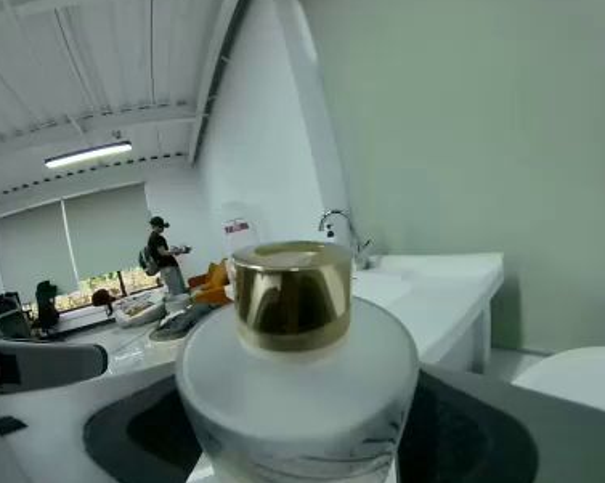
In the depth comparison of pixel x=97, y=328 and the bottle @ x=296, y=389, the closer one is the bottle @ x=296, y=389.
Measured from the camera, the farther of pixel x=114, y=209 and pixel x=496, y=268 is pixel x=114, y=209.
Of pixel x=231, y=146 and pixel x=182, y=169, the shallower in depth is pixel x=231, y=146.
Pixel x=365, y=114 is at a depth of 1.05 metres.
The distance between the lens and pixel x=512, y=369 is 0.60 metres.
